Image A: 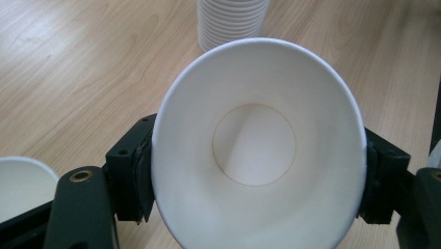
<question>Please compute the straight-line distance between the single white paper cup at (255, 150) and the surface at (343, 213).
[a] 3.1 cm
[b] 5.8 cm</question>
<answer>[b] 5.8 cm</answer>
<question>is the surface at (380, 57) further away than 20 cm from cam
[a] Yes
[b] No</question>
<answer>[a] Yes</answer>
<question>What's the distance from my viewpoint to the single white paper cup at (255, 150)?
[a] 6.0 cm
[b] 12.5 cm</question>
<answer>[b] 12.5 cm</answer>
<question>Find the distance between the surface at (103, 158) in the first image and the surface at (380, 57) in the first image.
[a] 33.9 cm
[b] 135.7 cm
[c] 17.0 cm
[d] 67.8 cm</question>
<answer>[a] 33.9 cm</answer>
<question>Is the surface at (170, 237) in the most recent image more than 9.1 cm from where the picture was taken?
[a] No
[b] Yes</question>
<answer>[b] Yes</answer>
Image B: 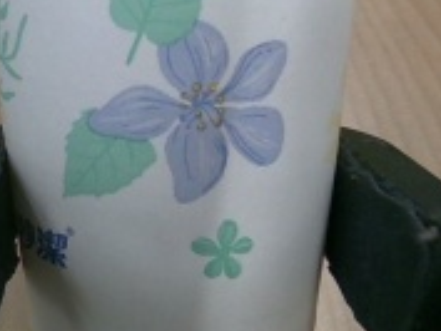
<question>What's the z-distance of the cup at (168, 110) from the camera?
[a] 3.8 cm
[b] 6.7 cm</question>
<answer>[b] 6.7 cm</answer>
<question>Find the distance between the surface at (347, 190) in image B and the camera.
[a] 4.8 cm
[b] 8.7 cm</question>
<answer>[b] 8.7 cm</answer>
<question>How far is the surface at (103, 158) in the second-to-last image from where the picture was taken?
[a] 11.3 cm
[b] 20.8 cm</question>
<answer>[b] 20.8 cm</answer>
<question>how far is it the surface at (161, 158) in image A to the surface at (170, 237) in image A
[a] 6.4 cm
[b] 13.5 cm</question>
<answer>[b] 13.5 cm</answer>
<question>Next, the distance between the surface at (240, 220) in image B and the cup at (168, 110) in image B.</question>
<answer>1.9 cm</answer>
